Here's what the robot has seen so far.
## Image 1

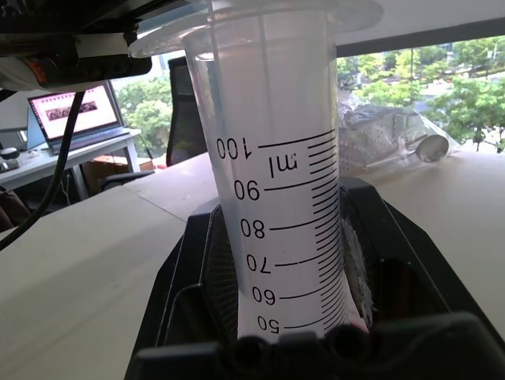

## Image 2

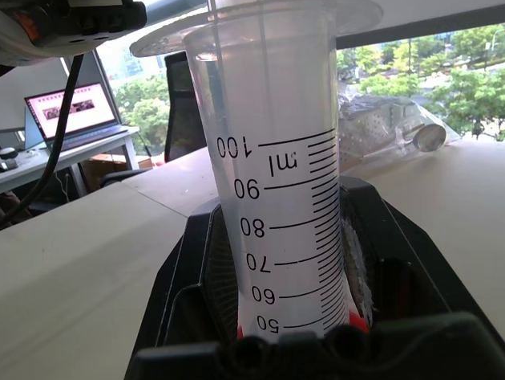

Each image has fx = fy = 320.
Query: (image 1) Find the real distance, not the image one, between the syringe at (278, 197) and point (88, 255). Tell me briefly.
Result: It's about 38.2 cm.
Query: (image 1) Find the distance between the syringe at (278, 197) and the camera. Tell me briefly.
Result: That's 7.4 cm.
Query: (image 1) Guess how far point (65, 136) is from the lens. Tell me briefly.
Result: It's roughly 21.1 cm from the lens.
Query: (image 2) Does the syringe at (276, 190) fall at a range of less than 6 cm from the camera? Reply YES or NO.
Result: NO
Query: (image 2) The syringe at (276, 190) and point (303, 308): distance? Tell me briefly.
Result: Best guess: 3.4 cm.
